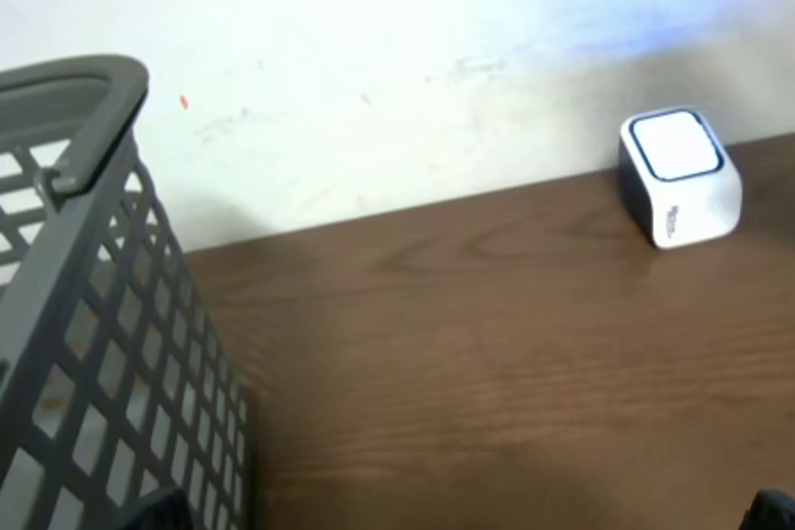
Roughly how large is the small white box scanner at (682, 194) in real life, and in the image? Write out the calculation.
Physical size ≈ 13.5 cm
Endpoints: (662, 111), (694, 241)
Size in the image = √((694 − 662)² + (241 − 111)²) = 134 px
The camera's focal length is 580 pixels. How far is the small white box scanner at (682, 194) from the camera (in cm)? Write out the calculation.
Distance from the camera = focal length × physical size ÷ size in the image = 580 × 13.5 ÷ 134 = 58.4 cm
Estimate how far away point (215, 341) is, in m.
0.386
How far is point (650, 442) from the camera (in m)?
0.414
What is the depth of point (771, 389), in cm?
43.1
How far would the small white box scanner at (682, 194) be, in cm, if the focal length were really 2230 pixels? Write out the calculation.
Distance from the camera = focal length × physical size ÷ size in the image = 2230 × 13.5 ÷ 134 = 224.7 cm
